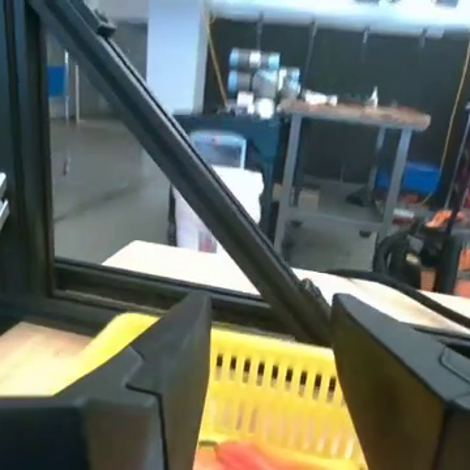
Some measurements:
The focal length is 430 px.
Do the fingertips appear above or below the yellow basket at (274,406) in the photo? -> above
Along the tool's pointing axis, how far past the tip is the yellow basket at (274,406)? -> 2.7 in
